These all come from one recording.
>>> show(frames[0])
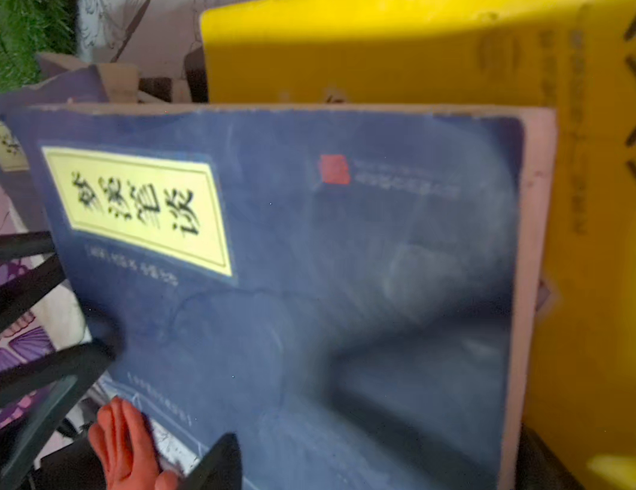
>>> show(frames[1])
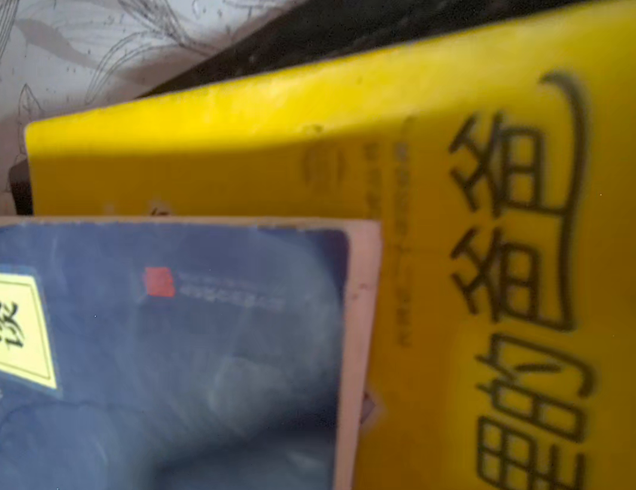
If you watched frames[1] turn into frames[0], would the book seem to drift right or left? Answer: right
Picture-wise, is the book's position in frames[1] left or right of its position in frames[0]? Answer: left
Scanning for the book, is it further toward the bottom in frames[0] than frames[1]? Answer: no
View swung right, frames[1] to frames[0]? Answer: no
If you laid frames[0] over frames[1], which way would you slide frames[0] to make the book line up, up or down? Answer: down
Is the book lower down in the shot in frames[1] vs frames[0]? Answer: yes
